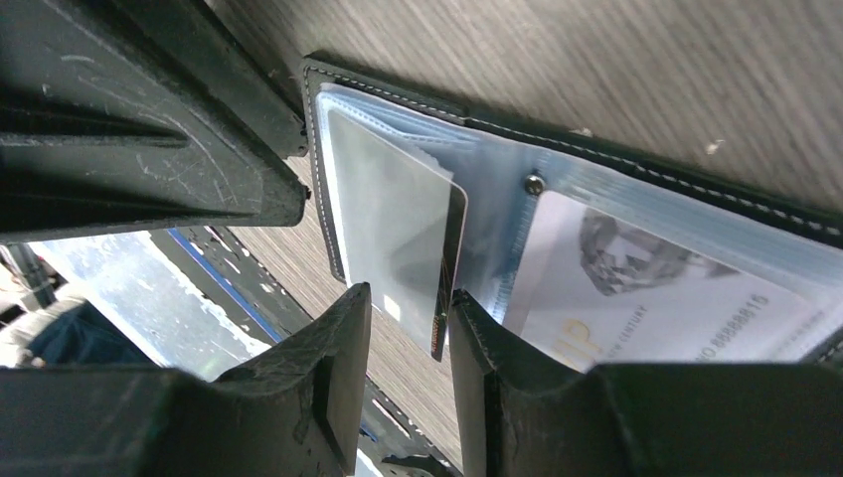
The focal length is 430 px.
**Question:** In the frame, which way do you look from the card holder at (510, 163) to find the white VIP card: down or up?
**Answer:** down

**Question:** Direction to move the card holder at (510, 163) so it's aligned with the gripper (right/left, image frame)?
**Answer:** left

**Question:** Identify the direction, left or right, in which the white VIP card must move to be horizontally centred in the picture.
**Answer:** left

